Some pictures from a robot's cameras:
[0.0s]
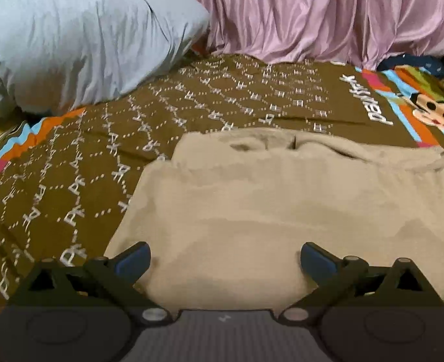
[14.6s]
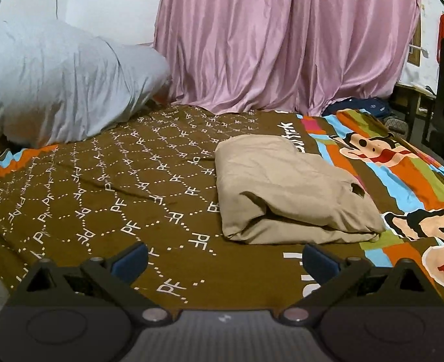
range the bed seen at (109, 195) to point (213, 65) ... 1071 millimetres.
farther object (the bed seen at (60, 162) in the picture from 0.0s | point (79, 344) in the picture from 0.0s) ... The bed seen at (60, 162) in the picture from 0.0s.
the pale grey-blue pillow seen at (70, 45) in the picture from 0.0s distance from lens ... 446 millimetres.
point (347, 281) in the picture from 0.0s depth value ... 72 millimetres.
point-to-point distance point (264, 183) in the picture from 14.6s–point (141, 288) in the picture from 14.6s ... 217 millimetres.
